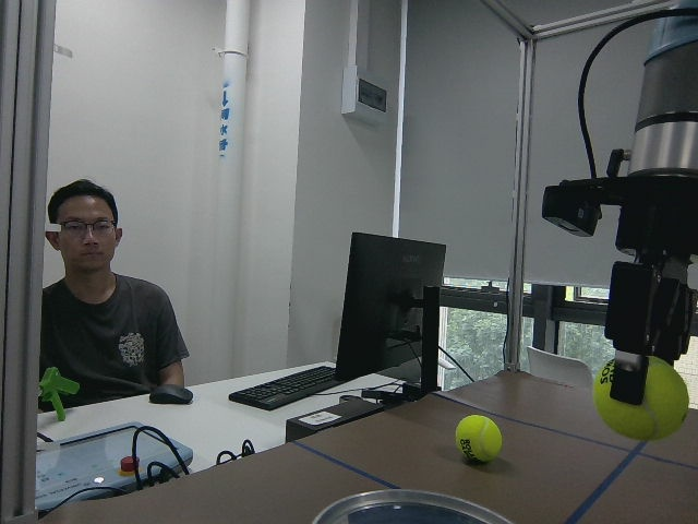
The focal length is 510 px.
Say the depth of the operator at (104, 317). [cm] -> 147.1
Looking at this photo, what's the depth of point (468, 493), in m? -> 0.658
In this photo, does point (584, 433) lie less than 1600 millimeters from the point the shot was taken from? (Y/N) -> Y.
